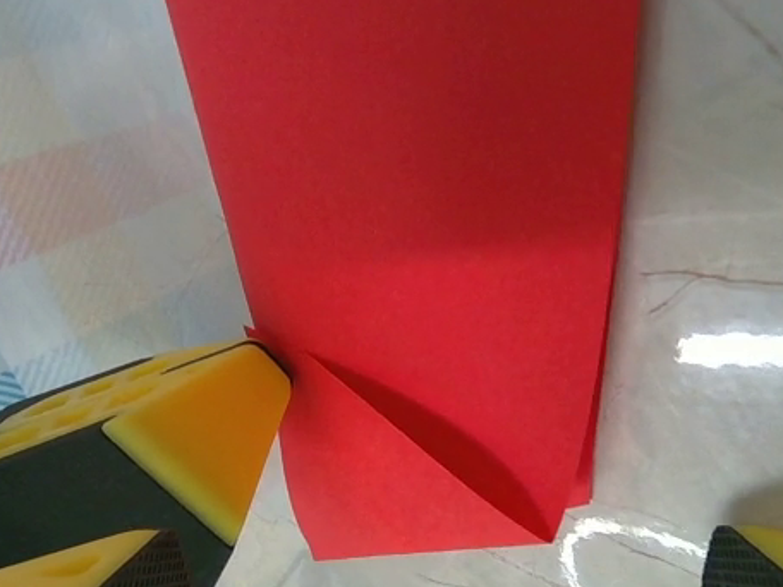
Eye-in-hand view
**Question:** How far is it from the fingertips to the red paper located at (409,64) in cm?
**Answer:** 6.8 centimetres

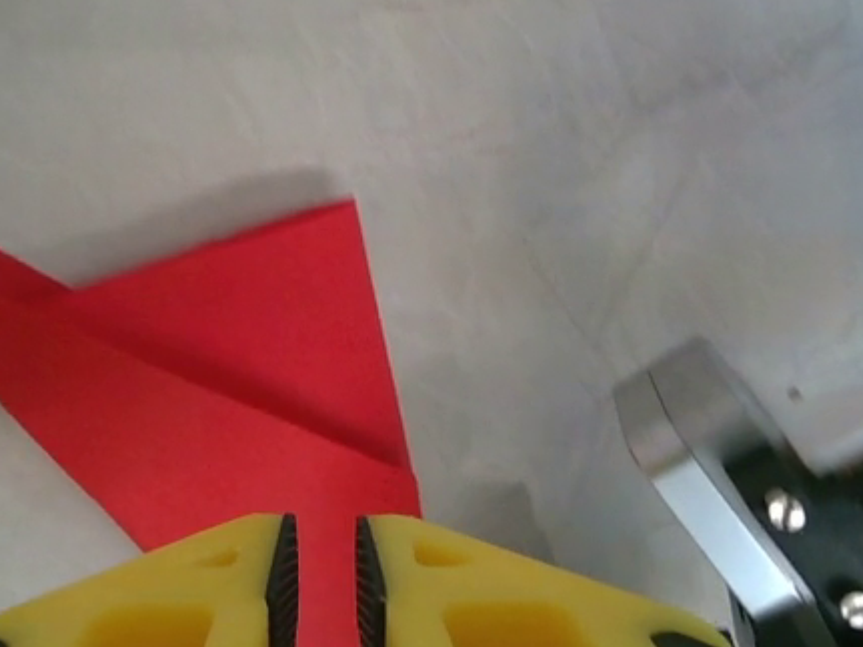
**Question:** How far is it from the fingertips to the red paper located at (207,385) in cm?
**Answer:** 6.0 centimetres

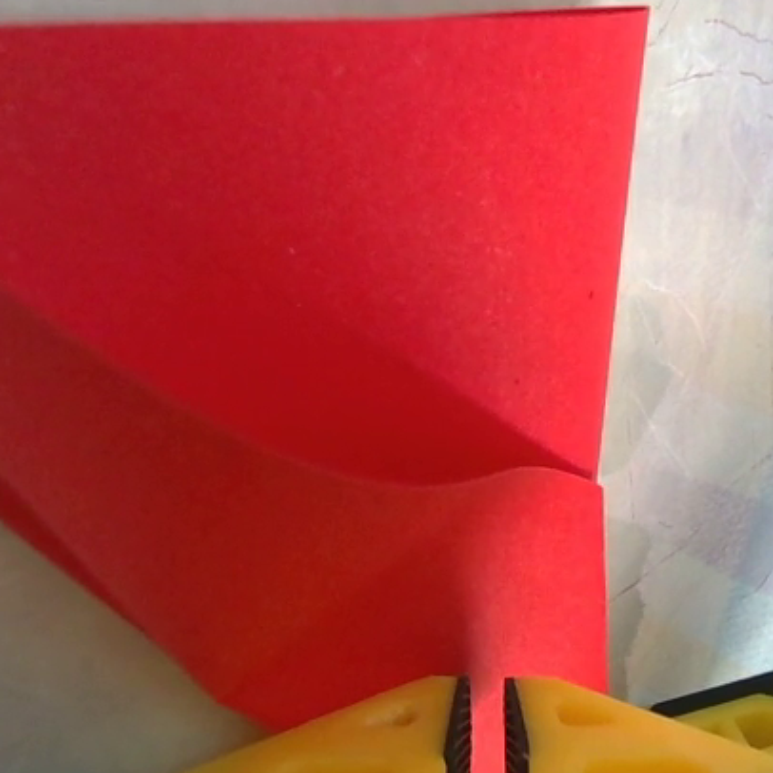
**Question:** How far is it from the fingertips to the red paper located at (248,313) in cm?
**Answer:** 5.9 centimetres

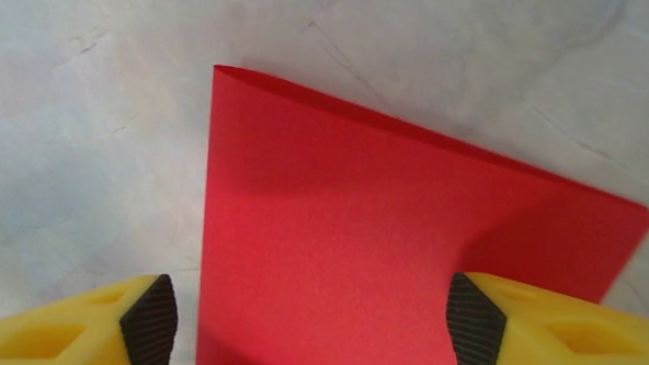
**Question:** How far is it from the fingertips to the red paper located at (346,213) in cm?
**Answer:** 2.2 centimetres

